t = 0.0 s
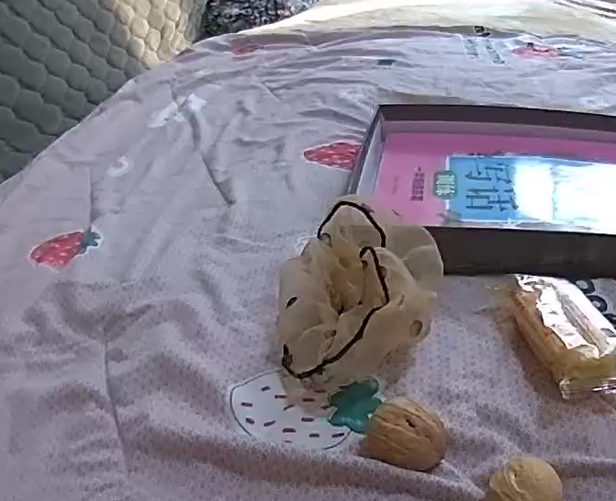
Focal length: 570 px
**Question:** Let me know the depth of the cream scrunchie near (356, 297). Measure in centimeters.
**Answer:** 28.7cm

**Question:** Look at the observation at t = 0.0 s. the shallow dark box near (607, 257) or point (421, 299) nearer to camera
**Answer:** point (421, 299)

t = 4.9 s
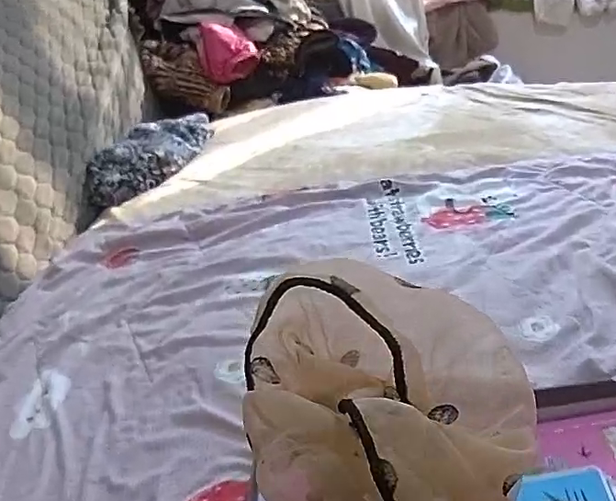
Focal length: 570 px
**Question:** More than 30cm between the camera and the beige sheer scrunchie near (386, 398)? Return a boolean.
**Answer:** false

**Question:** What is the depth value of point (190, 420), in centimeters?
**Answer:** 45.3cm

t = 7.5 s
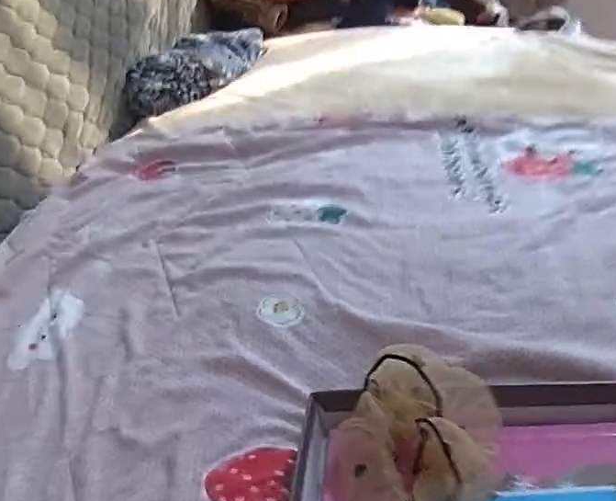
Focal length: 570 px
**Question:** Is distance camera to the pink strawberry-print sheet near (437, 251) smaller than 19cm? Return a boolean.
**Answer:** false

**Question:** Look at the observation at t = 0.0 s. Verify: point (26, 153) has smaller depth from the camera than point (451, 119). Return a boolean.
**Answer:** false

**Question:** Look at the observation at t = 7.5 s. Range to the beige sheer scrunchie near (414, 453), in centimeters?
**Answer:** 25.8cm

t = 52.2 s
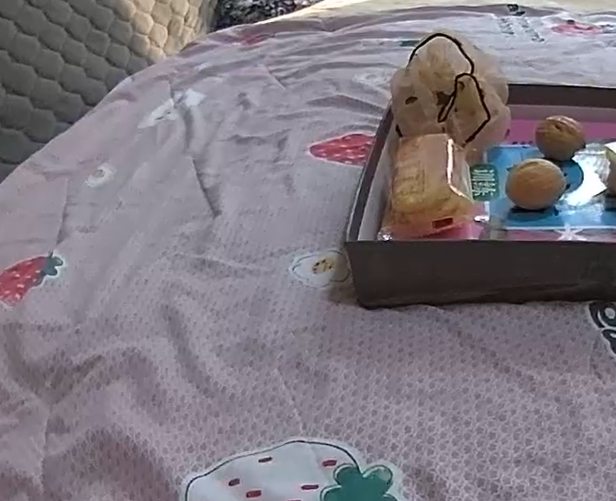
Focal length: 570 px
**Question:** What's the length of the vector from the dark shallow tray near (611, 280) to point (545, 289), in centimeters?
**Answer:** 3.2cm

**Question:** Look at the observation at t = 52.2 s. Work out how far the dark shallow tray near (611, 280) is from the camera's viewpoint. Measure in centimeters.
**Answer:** 23.7cm

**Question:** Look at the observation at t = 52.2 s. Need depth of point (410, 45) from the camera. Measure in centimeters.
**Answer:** 64.4cm

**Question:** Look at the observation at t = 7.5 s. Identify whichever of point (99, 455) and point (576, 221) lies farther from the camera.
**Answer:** point (576, 221)

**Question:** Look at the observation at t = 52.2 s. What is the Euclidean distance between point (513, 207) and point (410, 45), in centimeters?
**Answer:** 39.2cm

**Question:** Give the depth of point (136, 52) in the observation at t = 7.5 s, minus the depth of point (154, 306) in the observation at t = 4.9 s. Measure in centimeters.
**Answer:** 47.1cm

